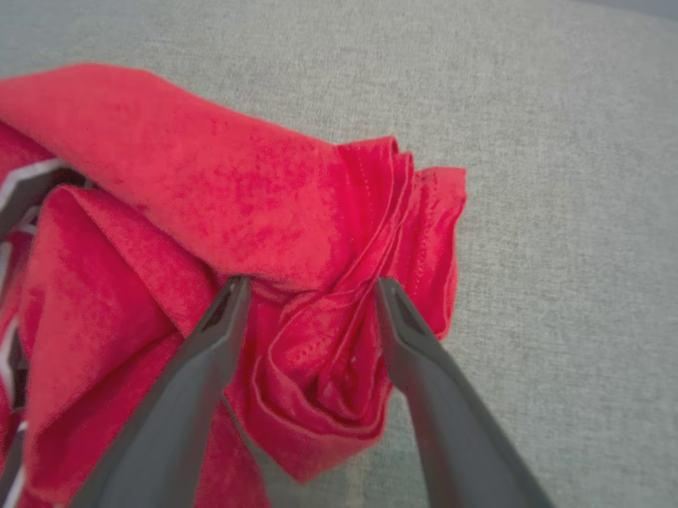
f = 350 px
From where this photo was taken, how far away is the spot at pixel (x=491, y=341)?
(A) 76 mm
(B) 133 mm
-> B
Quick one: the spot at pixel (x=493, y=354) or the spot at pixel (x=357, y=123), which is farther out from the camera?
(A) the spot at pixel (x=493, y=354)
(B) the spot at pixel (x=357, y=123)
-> B
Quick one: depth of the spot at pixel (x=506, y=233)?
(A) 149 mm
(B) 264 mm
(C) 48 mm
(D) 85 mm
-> A
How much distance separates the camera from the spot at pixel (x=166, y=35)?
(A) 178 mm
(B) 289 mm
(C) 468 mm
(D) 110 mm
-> A
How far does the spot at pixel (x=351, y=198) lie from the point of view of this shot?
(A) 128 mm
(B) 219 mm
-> A
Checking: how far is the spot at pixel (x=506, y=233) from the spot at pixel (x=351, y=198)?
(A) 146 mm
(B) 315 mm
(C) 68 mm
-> C
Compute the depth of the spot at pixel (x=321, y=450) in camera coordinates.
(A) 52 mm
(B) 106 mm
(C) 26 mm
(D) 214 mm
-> B
